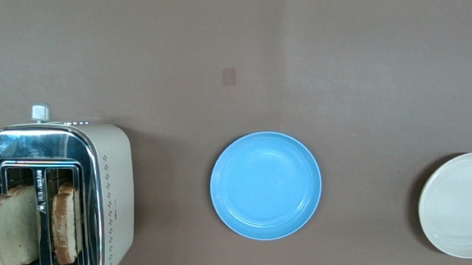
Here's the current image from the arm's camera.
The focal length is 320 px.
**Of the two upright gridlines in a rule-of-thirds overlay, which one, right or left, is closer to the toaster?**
left

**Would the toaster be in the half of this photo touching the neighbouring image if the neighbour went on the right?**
no

